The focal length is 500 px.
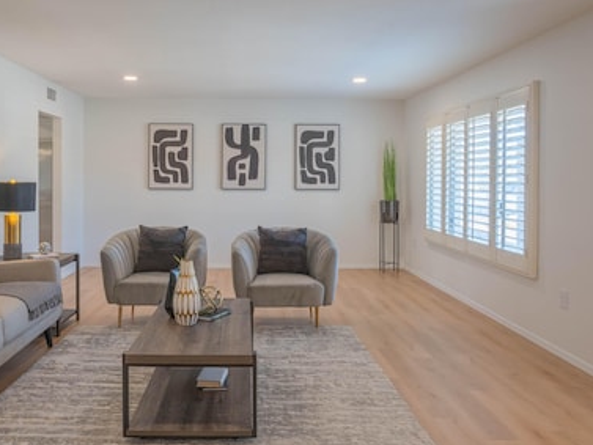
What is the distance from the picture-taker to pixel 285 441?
258 cm

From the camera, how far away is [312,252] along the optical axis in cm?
482

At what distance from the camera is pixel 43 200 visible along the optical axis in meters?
7.06

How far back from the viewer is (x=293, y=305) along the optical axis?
442 cm

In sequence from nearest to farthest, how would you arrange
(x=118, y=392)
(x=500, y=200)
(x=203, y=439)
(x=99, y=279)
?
(x=203, y=439) → (x=118, y=392) → (x=500, y=200) → (x=99, y=279)

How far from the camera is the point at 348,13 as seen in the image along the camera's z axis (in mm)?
3446

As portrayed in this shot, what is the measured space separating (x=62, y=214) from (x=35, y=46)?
272 cm

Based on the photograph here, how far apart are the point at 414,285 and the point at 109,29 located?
15.2 feet

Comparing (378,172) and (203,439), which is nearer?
(203,439)

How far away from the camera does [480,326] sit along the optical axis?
15.8 ft

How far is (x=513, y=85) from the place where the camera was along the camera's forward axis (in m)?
4.53

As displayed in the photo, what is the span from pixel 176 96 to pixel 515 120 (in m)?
4.36

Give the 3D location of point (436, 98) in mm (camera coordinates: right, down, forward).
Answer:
(1699, -1541, 6267)

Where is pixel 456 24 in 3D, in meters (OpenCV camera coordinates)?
(1.18, -1.48, 3.76)

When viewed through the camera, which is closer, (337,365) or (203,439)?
(203,439)

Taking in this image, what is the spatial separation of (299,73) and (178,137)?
2.40 meters

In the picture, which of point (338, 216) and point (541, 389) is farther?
point (338, 216)

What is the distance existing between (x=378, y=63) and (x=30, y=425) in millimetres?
4216

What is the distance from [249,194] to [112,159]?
6.71 feet

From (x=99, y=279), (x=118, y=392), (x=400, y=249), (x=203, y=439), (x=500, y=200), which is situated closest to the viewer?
(x=203, y=439)

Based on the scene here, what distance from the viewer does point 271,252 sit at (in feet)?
15.7

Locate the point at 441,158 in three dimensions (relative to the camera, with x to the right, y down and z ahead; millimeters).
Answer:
(1693, -781, 6115)

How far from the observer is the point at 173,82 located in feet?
18.9
